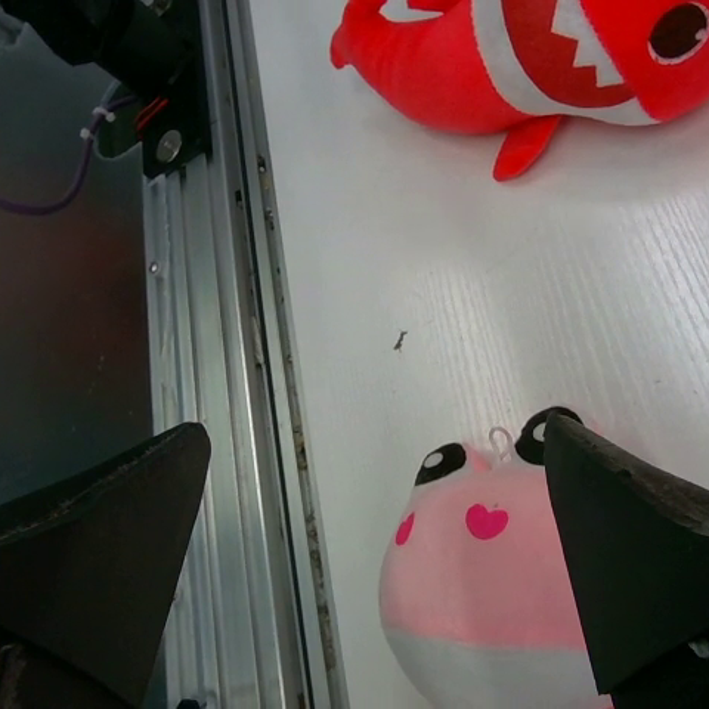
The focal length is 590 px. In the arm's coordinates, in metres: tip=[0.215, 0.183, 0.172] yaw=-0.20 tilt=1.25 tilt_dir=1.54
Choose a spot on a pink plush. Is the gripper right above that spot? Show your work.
Pink plush: pixel (482, 627)
Spot straight below the gripper: (488, 475)
Gap right in the picture ≈ -0.002 m
Gap up in the picture ≈ -0.052 m
Picture right, in the arm's axes = (cos(yaw), sin(yaw)) = (cos(-0.20), sin(-0.20)) = (0.980, -0.199)
Picture up, in the arm's axes = (-sin(yaw), cos(yaw)) = (0.199, 0.980)
Move = gap right × picture right + gap up × picture up = -0.002 × (0.980, -0.199) + (-0.052) × (0.199, 0.980) = (-0.012, -0.051) m
Target = tip + move = (0.215, 0.183) + (-0.012, -0.051) = (0.203, 0.132) m
Distance to move = √((-0.012)² + (-0.051)²) = 0.052 m
Lined up (within 0.02 m)? 0.052 ≥ 0.02, so no
